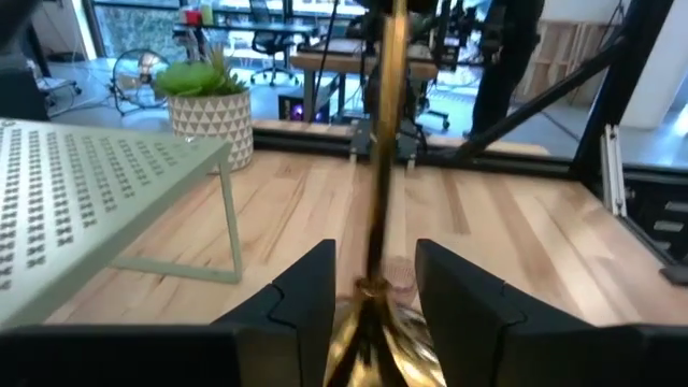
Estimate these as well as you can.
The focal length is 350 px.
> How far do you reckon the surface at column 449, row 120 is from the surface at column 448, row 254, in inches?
approx. 140.9 in
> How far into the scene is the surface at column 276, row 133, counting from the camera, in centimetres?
approx. 72.9 cm
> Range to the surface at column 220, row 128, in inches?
approx. 21.8 in
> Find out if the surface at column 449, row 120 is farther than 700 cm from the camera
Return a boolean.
false
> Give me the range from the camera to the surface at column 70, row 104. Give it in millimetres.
approx. 3434 mm
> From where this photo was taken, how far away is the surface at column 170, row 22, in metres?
approx. 4.268 m
